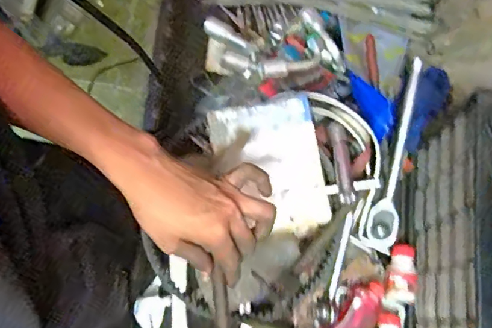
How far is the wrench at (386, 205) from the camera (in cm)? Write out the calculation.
Edge pixels: (414, 57), (381, 252)
Real span across the view ≈ 26.3 cm
Apparent span = √((414 − 381)² + (252 − 57)²) = 198 px
Focal length ≈ 470 px
Depth = focal length × real span / apparent span = 470 × 26.3 / 198 = 62.4 cm
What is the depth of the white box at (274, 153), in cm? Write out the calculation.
Edge pixels: (274, 99), (303, 237)
Real span across the view ≈ 17.2 cm
Apparent span = √((303 − 274)² + (237 − 99)²) = 141 px
Depth = focal length × real span / apparent span = 470 × 17.2 / 141 = 57.3 cm
